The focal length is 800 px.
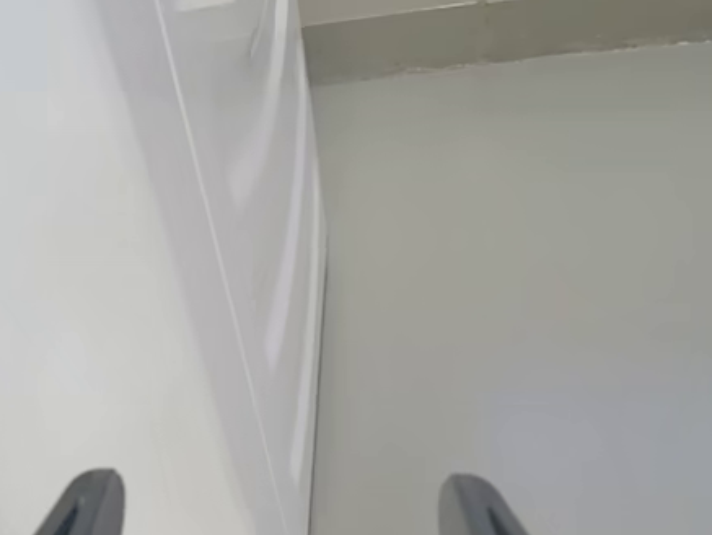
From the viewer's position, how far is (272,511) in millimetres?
350

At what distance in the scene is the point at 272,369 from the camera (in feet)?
1.24

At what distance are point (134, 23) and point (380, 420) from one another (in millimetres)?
402

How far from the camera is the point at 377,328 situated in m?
0.64

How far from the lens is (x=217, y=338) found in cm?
27.5

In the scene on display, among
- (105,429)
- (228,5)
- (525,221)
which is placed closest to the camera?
(105,429)

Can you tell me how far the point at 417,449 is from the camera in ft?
1.78

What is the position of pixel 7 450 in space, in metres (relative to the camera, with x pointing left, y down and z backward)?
(0.135, 0.071, -0.289)

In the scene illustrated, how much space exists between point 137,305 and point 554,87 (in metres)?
0.75

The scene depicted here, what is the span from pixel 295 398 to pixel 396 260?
277mm

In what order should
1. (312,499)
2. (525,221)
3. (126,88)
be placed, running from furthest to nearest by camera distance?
(525,221)
(312,499)
(126,88)

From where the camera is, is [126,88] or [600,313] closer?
[126,88]

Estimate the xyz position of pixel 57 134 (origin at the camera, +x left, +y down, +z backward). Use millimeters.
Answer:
(79, -35, -209)

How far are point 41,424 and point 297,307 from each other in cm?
23.2

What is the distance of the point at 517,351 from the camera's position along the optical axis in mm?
607

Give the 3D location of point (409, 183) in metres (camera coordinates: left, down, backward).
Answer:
(-0.051, -0.078, -0.796)

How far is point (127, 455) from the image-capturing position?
0.953ft

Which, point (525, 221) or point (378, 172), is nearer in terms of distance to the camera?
point (525, 221)

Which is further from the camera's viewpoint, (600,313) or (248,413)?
(600,313)

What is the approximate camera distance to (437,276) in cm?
68.2

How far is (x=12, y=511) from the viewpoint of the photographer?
0.31 metres

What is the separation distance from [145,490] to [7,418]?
6.2 cm

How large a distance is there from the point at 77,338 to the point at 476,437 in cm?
35.3
